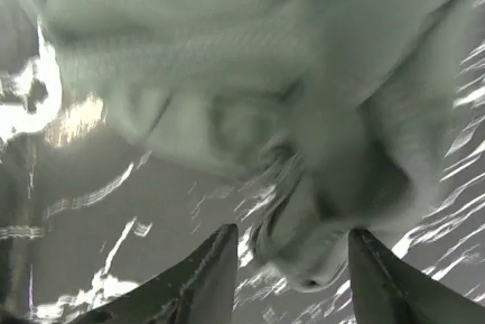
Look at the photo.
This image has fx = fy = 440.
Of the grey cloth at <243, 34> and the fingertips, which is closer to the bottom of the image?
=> The fingertips are nearer the bottom of the image than the grey cloth at <243, 34>.
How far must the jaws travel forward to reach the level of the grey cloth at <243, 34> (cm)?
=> 4.9 centimetres ahead.
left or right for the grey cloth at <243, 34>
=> Going by the photo, left.
